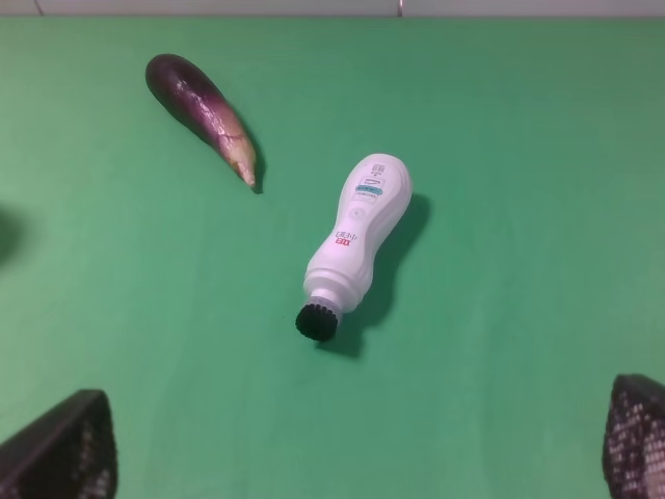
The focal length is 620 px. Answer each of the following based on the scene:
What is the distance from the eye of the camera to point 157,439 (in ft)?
1.236

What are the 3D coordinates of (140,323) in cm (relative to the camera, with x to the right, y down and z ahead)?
(-12.9, 4.8, 43.0)

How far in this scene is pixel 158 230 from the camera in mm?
482

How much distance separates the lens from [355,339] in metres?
0.407

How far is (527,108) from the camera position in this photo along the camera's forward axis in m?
0.528

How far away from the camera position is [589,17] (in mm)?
595

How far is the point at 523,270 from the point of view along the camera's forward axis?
42.8 cm

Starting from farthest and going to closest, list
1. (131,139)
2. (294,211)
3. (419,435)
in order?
(131,139)
(294,211)
(419,435)

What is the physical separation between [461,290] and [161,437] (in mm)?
212

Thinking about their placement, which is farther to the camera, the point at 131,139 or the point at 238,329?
the point at 131,139

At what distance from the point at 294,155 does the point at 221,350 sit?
186 millimetres

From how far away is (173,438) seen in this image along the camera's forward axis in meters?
0.376

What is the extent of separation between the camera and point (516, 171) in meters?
0.486

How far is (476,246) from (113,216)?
27.9 cm

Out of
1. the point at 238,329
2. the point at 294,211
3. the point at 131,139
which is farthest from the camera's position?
the point at 131,139

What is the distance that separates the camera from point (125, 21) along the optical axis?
65.3 cm

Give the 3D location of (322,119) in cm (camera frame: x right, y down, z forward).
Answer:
(-0.6, -11.6, 54.4)

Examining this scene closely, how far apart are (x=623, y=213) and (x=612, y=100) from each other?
126 millimetres

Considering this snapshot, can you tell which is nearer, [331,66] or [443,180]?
[443,180]

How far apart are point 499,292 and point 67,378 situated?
0.288 metres

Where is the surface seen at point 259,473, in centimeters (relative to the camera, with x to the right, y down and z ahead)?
(-4.0, 12.5, 35.8)

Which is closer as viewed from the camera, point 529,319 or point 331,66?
point 529,319

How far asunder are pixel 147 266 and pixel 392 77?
0.908 ft
